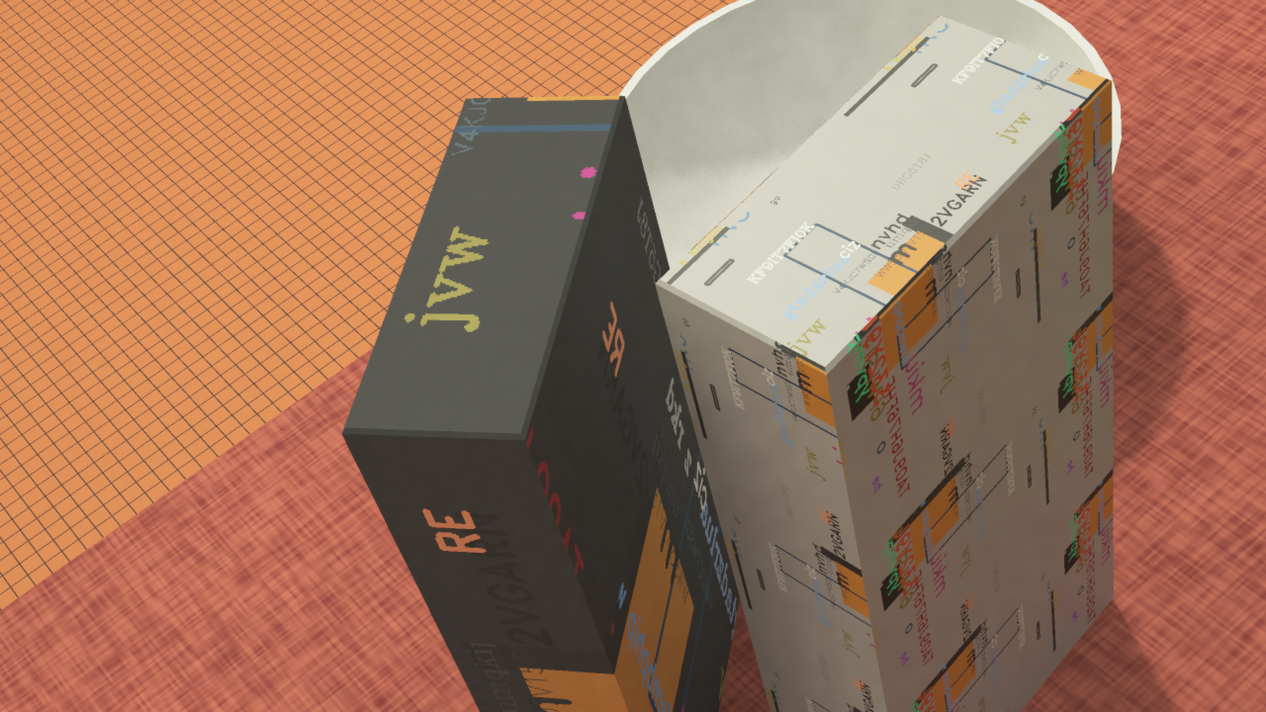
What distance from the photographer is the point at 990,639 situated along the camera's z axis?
418 mm

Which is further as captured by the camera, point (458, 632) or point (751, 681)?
point (751, 681)

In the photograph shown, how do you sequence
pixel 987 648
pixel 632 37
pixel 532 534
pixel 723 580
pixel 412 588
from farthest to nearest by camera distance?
pixel 632 37
pixel 412 588
pixel 723 580
pixel 987 648
pixel 532 534

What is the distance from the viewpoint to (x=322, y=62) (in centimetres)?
184.9

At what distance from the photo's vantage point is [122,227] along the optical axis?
1740 mm

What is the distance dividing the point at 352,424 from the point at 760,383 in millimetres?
73

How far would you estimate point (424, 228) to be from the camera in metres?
0.360

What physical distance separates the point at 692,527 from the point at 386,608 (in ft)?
0.376

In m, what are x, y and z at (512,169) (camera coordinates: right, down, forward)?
(-0.024, -0.037, 0.367)

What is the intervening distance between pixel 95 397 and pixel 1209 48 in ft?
3.941

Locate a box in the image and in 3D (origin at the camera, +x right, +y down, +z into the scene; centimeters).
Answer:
(915, 384), at (5.1, 0.5, 33.6)

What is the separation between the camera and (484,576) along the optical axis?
35.8 cm

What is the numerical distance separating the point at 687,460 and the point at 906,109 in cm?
11.8

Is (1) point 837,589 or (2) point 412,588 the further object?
(2) point 412,588

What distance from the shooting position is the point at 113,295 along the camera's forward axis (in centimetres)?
168.0

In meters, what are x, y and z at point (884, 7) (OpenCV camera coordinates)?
(0.079, -0.110, 0.583)

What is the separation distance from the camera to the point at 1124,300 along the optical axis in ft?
1.754

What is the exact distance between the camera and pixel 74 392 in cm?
160.6
